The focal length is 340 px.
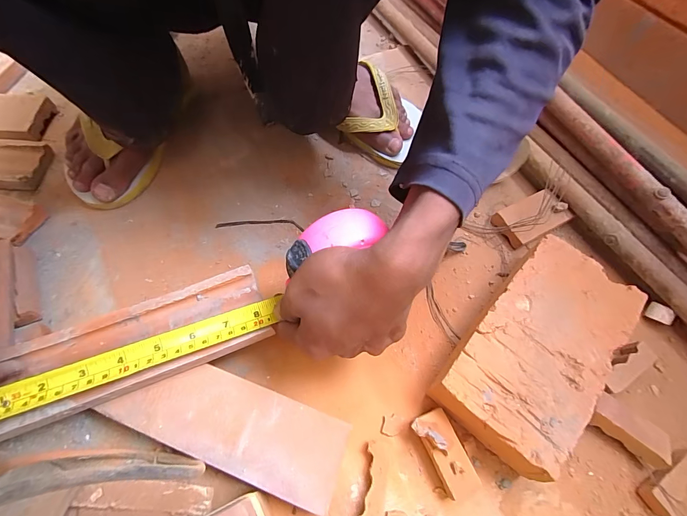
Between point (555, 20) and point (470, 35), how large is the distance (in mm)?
43

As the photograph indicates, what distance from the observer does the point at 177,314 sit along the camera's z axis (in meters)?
0.276

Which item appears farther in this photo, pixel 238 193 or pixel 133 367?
pixel 238 193

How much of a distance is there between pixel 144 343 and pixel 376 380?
194 mm

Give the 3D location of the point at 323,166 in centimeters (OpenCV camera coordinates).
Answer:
(-2.5, -11.4, 42.2)

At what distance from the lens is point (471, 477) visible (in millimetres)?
263

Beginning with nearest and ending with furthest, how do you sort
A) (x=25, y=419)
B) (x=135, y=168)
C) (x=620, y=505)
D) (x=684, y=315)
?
(x=25, y=419) → (x=620, y=505) → (x=684, y=315) → (x=135, y=168)

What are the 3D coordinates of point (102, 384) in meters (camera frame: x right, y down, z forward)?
(-0.171, 0.090, 0.241)

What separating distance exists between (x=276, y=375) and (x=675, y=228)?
391 millimetres

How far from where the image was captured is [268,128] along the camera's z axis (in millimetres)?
443

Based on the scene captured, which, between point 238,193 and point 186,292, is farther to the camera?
point 238,193

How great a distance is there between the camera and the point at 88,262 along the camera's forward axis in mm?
354

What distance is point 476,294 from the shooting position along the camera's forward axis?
1.153ft

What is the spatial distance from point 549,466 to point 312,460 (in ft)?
0.546

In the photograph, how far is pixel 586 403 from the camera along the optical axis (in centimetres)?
26.1

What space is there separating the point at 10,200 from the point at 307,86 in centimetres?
33.8

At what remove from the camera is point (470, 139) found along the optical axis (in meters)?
0.182

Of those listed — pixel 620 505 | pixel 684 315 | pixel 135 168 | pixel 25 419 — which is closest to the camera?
pixel 25 419

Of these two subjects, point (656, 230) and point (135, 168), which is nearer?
point (656, 230)

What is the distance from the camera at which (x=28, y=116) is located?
1.355 feet

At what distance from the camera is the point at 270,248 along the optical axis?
1.209 ft

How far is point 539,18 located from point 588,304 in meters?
0.236

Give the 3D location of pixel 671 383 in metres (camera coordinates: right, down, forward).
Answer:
(0.310, 0.119, 0.320)
